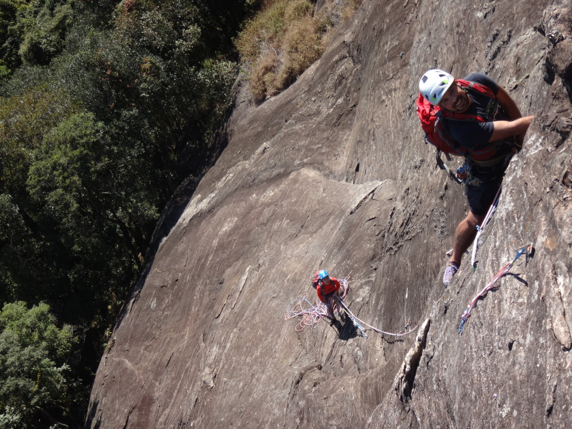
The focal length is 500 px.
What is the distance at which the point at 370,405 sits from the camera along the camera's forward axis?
22.0 feet

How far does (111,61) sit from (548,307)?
20488 mm

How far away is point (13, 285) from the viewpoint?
2272cm

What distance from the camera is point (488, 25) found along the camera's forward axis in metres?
7.40

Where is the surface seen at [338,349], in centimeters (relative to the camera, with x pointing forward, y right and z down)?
(839, 87, 227)

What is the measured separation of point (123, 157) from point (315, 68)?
29.3 feet

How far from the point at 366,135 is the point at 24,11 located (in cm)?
3528

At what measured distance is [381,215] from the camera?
9.25 m

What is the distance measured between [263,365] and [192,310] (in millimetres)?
4887

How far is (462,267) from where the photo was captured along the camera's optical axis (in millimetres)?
5398

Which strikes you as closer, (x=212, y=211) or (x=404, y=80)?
(x=404, y=80)

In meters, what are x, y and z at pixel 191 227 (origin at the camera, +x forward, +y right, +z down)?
(16.47, -3.09, 0.41)

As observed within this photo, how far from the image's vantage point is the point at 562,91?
448 cm

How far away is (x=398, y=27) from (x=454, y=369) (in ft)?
31.7

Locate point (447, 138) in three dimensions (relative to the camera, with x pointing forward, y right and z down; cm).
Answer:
(526, 169, -80)

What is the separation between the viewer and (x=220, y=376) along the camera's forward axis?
10.7 metres

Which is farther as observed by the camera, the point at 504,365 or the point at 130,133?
the point at 130,133

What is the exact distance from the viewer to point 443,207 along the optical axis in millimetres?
6961

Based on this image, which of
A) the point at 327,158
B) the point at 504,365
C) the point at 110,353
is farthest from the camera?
the point at 110,353

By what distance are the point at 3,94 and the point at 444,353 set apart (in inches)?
1069

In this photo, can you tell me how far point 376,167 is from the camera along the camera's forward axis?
11.2 metres

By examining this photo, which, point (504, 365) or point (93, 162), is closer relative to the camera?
point (504, 365)

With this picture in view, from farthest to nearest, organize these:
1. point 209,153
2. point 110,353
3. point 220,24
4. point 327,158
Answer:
point 220,24, point 209,153, point 110,353, point 327,158
